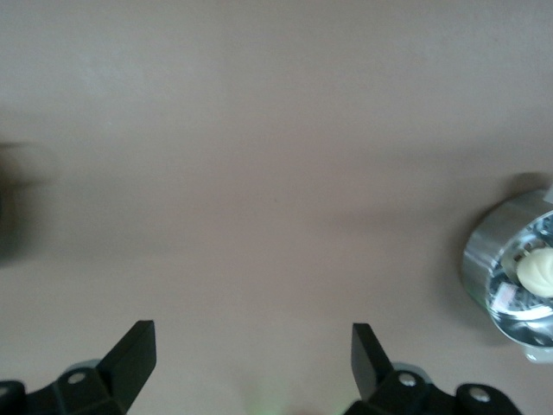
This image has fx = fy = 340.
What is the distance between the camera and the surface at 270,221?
roughly 0.542 metres

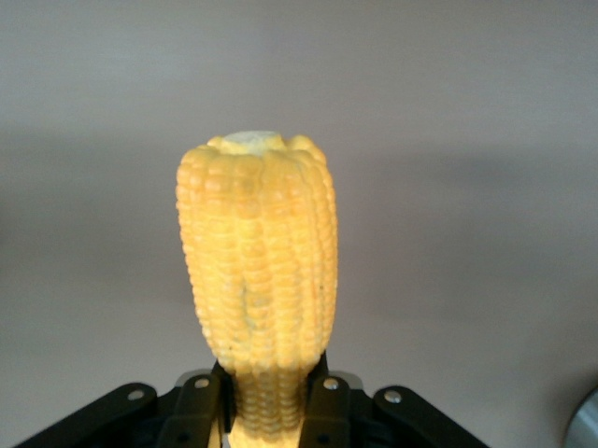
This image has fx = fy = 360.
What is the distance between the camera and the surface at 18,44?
roughly 0.323 metres

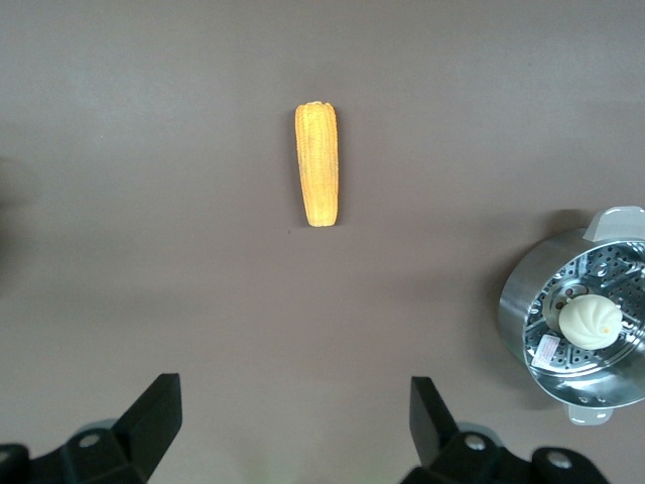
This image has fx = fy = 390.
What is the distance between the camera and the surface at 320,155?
roughly 0.475 metres

